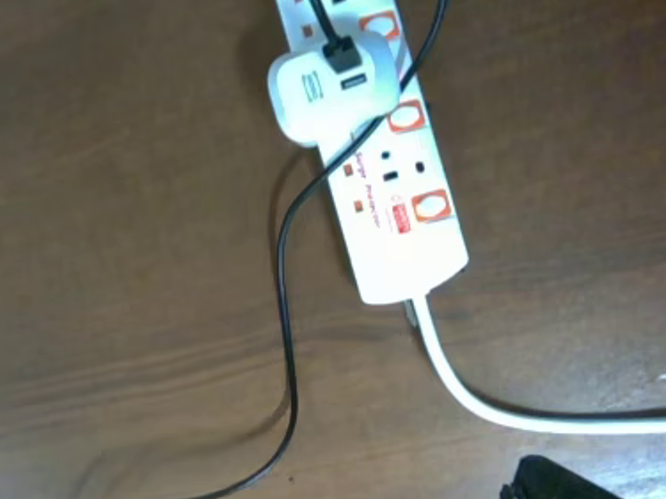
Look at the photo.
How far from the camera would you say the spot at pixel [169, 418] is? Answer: 38.7 centimetres
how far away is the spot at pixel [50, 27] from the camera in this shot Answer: 39.2 centimetres
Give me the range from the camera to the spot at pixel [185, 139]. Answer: 38.4 centimetres
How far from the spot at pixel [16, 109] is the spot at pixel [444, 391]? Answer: 35.6 centimetres
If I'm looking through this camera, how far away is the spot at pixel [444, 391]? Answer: 37.2 centimetres
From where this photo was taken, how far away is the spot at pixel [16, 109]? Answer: 39.4 centimetres
